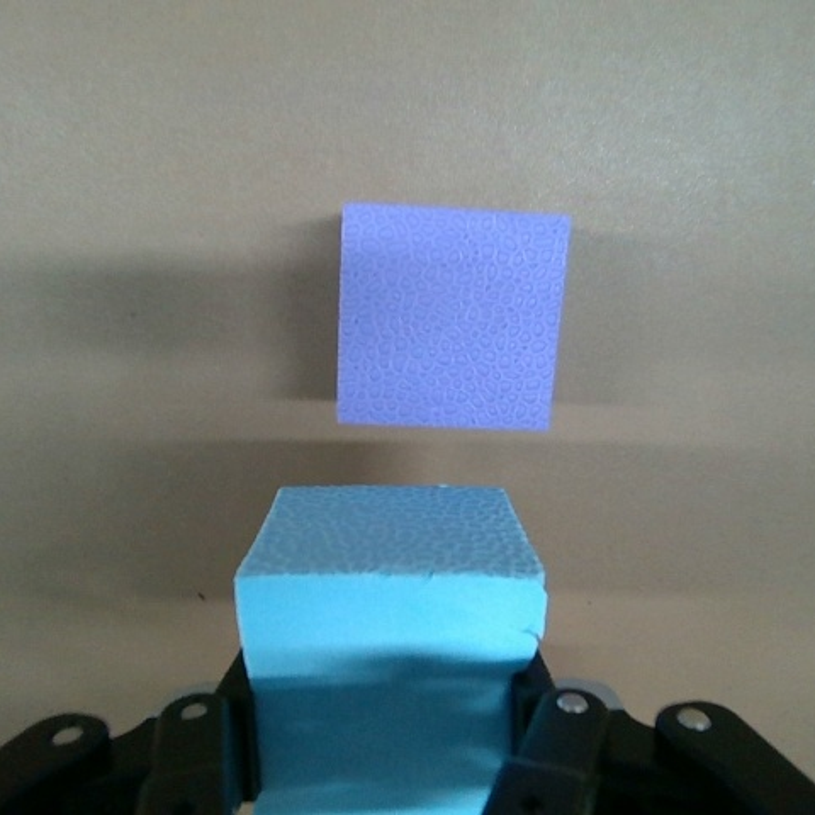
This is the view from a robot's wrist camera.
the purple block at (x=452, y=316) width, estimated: 2.3 inches
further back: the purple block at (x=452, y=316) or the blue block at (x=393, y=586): the purple block
